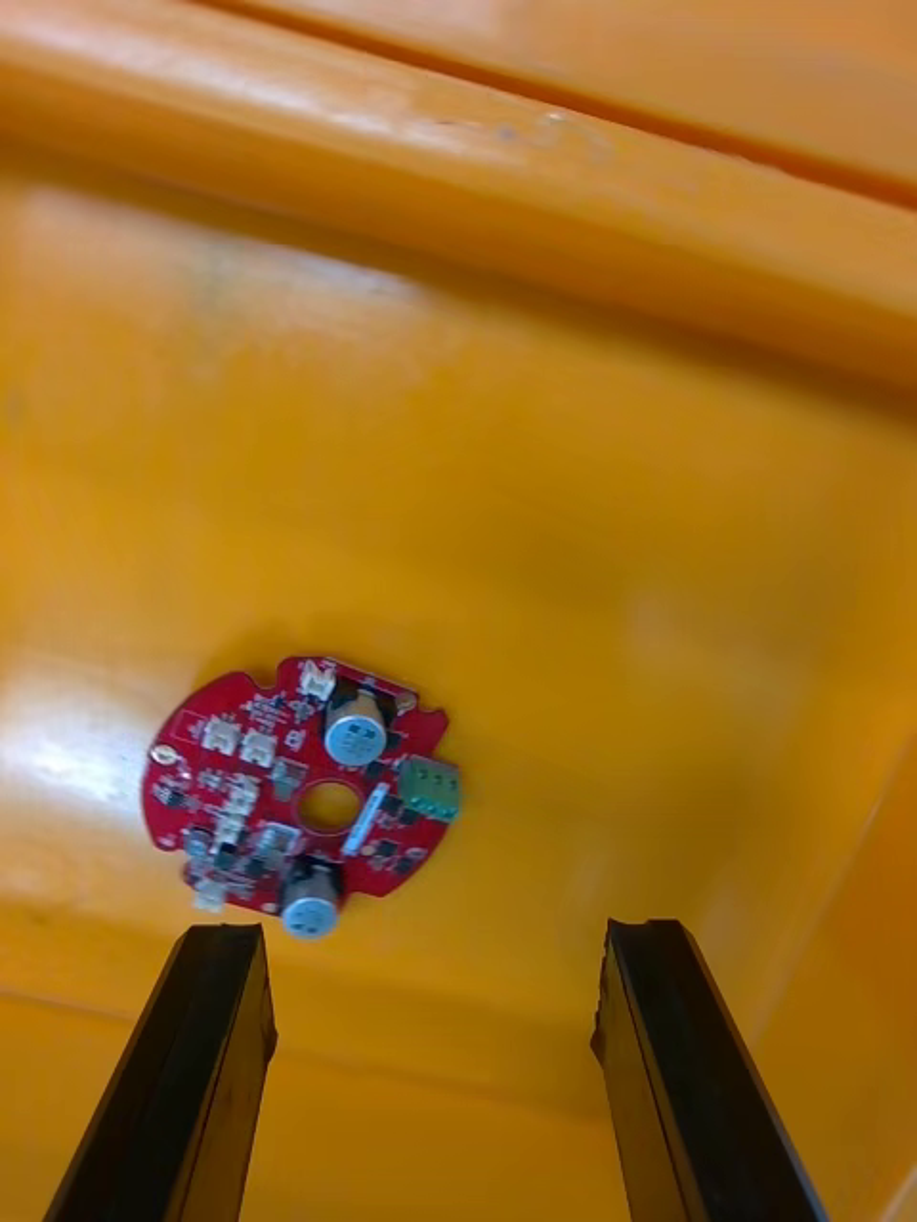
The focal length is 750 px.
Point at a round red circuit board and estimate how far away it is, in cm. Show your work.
Location: (297, 797)
Opposite edges: (153, 741), (440, 841)
Size in the image = √((440 - 153)² + (841 - 741)²) = 304 px
True size ≈ 9.1 cm
Distance from the camera = focal length · true size / size in the image = 750 · 9.1 / 304 = 22.5 cm
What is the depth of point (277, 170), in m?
0.134
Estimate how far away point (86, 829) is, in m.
0.236
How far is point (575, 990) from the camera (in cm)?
25.3
